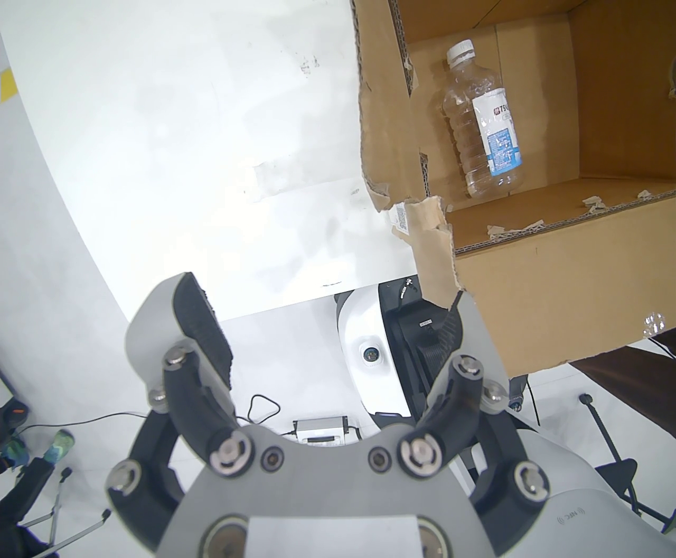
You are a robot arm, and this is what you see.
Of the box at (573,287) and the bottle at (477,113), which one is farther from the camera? The bottle.
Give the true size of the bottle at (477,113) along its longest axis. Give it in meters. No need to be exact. About 0.20 m.
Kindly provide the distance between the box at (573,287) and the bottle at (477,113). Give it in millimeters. About 214 mm.
